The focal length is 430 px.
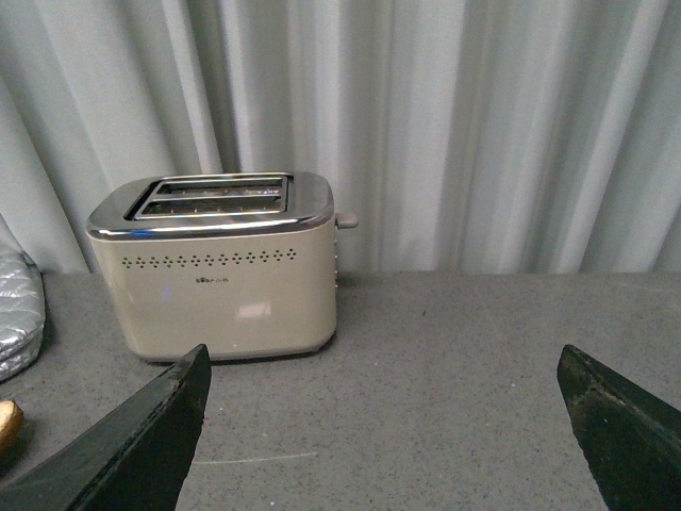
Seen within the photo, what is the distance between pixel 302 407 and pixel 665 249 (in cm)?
61.7

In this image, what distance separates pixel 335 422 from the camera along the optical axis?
422mm

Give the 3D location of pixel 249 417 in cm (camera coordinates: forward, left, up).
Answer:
(42.8, 9.3, -15.9)

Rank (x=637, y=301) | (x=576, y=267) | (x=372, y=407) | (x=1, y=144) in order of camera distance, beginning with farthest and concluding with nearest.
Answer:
1. (x=576, y=267)
2. (x=637, y=301)
3. (x=1, y=144)
4. (x=372, y=407)

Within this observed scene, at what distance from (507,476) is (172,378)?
0.38 metres

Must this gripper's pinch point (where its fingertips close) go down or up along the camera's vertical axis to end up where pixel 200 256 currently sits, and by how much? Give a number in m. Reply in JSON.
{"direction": "up", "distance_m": 0.027}

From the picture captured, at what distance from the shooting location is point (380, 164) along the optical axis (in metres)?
0.63

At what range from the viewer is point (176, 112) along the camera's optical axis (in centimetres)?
57.2

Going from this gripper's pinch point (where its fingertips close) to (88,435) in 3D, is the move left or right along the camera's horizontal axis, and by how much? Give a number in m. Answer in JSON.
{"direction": "left", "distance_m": 0.049}

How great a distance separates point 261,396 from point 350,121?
0.37 m

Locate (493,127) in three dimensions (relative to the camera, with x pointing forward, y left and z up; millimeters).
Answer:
(590, -212, 187)

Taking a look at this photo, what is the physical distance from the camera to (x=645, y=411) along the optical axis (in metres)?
0.07

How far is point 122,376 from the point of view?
18.88 inches

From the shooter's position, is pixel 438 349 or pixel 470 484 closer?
pixel 470 484

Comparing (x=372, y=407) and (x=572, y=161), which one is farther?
(x=572, y=161)

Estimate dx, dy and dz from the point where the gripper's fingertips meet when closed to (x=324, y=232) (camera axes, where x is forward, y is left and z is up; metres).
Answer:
(0.327, 0.025, 0.051)

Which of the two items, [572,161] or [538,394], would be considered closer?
[538,394]

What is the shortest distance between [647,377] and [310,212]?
41.8 cm

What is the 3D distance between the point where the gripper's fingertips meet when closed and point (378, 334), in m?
0.44

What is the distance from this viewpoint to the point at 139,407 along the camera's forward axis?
0.246 feet

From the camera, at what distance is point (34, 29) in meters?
0.52

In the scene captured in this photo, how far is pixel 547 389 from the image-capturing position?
456 millimetres

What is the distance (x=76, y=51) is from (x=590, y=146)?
2.223ft

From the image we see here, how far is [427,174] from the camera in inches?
23.71

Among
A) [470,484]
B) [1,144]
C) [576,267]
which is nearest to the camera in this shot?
[470,484]

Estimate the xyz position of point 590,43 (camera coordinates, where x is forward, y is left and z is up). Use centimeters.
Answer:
(52.5, -31.1, 27.2)

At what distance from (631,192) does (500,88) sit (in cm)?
26.6
